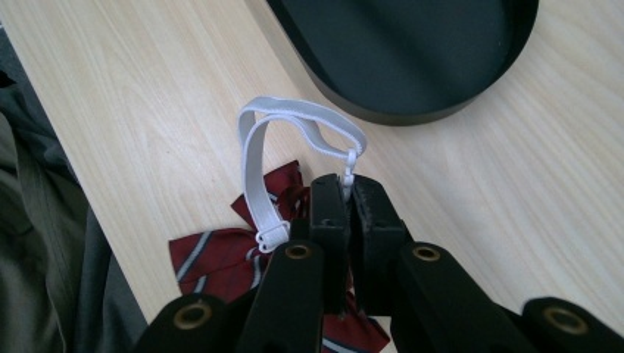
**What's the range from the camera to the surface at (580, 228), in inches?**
8.1

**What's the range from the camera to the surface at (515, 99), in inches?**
8.6

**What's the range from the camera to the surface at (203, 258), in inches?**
8.9

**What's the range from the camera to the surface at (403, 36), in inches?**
9.0

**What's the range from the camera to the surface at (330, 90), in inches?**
8.2

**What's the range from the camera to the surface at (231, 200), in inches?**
9.2

